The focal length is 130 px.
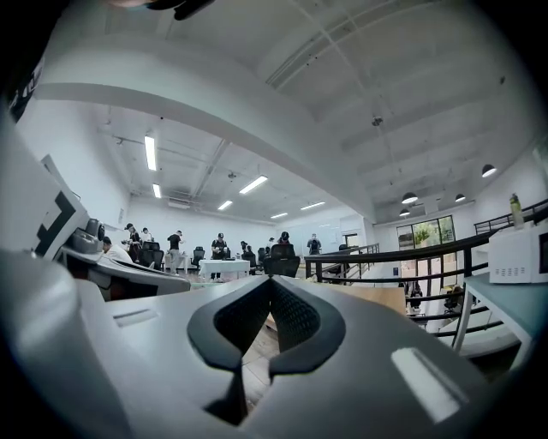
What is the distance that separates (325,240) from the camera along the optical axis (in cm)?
560.0

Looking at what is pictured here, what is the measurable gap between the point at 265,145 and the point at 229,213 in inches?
224.39

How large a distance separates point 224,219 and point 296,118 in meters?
5.861

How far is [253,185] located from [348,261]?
10.101 ft

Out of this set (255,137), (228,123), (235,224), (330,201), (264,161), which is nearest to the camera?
(228,123)

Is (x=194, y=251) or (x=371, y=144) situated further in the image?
(x=194, y=251)

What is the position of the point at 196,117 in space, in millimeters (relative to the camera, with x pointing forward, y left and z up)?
(874, 675, 866)

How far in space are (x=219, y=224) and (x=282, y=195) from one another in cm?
354.8

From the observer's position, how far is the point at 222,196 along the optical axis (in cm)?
619.8

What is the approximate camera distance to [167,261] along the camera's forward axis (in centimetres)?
426.2

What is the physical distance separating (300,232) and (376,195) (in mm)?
4612

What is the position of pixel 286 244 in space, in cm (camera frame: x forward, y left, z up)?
(168.6, -17.0, -37.1)

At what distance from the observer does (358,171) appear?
4.317 meters

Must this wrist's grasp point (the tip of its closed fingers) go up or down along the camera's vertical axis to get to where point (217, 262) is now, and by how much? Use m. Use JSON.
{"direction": "down", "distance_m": 1.089}

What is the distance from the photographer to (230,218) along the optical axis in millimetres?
6779

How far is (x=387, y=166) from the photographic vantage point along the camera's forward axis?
12.407 ft

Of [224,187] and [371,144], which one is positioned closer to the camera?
[371,144]

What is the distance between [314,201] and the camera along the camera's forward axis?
640.7cm

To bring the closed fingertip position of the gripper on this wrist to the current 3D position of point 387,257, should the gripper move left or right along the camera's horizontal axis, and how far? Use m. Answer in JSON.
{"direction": "right", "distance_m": 0.954}

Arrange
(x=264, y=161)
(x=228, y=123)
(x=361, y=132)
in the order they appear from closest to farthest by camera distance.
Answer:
(x=228, y=123), (x=361, y=132), (x=264, y=161)

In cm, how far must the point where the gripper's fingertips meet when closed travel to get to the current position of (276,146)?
151.4

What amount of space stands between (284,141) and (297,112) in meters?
1.064

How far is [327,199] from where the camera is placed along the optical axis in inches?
235.65

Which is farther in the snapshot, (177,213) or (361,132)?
(177,213)

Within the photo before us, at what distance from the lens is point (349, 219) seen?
17.746 feet

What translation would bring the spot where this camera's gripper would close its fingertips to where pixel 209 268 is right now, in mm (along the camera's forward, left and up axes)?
(2696, 1530, -1195)

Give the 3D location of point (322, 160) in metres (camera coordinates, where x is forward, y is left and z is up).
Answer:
(2.151, -0.878, 1.007)
